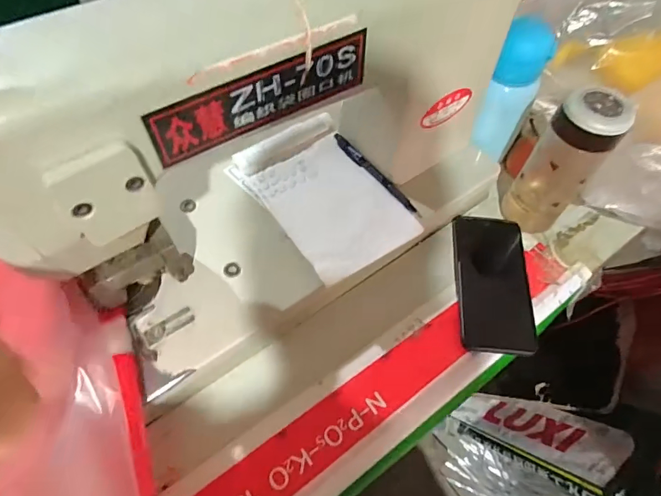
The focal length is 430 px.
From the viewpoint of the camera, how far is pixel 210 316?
412 mm

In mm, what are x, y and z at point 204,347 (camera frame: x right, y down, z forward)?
(-117, 93, 398)

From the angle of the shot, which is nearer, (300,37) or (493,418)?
(300,37)

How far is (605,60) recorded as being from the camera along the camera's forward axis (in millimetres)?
501

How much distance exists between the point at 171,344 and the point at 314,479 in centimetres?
17.9

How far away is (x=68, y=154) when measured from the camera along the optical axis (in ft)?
0.78

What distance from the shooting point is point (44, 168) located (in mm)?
233

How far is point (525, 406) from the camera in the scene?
0.95 meters

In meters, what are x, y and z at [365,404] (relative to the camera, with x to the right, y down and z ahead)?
(0.034, 0.153, 0.417)

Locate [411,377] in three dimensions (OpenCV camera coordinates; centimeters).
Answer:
(8.2, 13.1, 43.0)

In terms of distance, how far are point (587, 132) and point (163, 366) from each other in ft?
1.47

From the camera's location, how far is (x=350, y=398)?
420 mm

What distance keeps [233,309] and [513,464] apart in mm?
908

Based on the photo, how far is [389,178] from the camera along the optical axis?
0.48 m

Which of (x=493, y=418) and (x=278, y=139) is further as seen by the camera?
(x=493, y=418)

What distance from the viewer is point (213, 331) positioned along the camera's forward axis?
40.6 cm

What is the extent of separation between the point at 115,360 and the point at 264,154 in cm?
26.4

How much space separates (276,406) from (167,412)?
0.342 ft

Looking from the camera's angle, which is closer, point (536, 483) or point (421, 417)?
point (421, 417)

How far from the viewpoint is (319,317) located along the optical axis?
1.491ft

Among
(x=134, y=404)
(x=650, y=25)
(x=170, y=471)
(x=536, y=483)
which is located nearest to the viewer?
(x=134, y=404)

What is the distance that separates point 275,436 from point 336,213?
0.23 m

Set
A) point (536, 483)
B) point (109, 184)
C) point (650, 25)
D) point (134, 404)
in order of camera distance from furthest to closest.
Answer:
point (536, 483) > point (650, 25) > point (134, 404) > point (109, 184)
